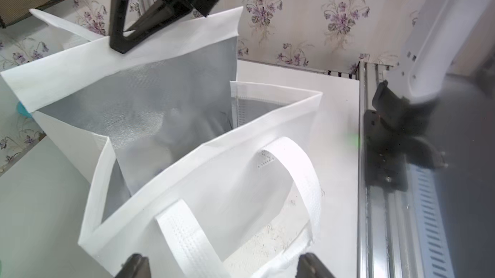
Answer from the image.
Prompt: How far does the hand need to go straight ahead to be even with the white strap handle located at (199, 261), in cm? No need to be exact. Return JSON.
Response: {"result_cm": 5}

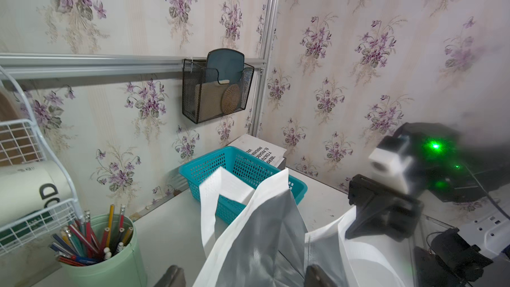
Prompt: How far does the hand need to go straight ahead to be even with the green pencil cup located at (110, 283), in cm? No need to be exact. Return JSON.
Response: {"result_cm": 13}

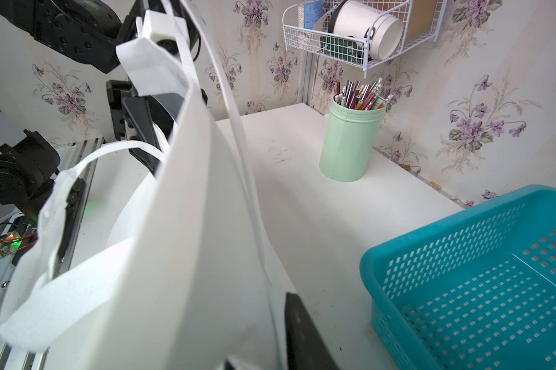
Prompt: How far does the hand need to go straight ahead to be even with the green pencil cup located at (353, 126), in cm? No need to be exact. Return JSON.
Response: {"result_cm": 34}

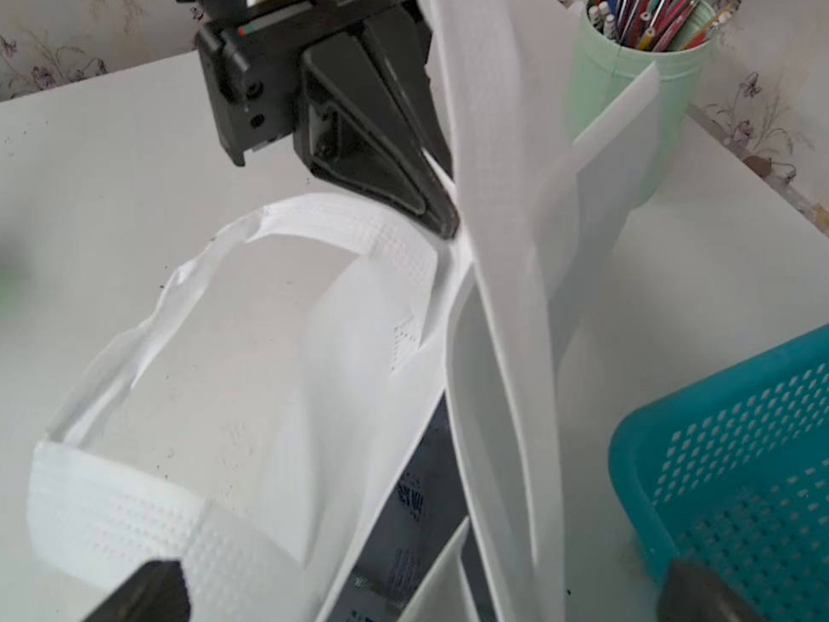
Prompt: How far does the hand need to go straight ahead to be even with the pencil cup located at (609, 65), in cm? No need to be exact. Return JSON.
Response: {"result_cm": 39}

